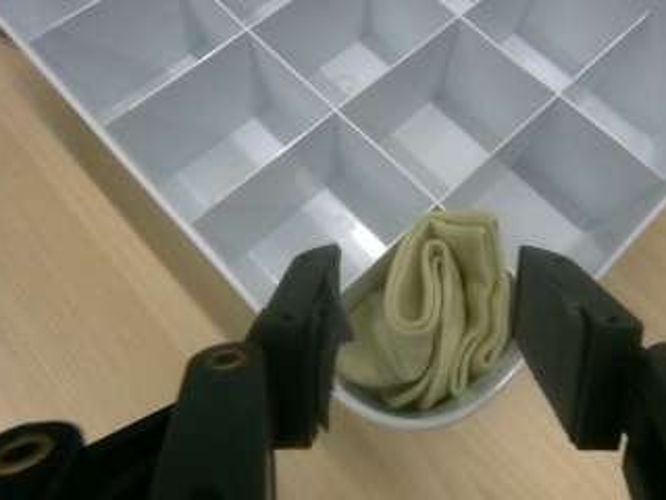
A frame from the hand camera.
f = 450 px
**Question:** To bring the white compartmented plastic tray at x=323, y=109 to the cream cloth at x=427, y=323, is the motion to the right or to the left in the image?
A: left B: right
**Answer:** B

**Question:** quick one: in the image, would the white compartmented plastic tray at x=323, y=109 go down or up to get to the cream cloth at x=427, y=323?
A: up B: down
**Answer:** B

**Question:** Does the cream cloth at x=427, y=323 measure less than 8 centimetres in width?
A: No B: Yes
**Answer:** B

